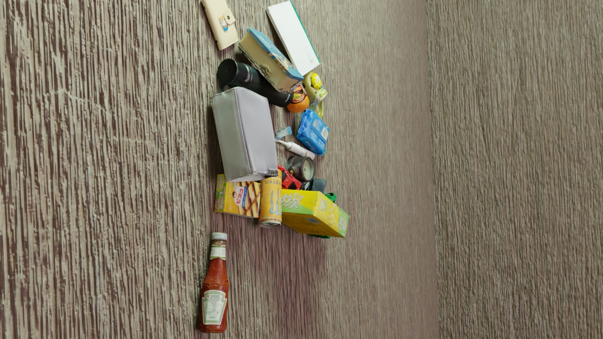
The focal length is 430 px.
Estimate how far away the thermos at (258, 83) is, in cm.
108.3
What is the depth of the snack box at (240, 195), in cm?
102.2
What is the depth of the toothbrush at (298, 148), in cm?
126.9
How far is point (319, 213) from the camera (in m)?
1.154
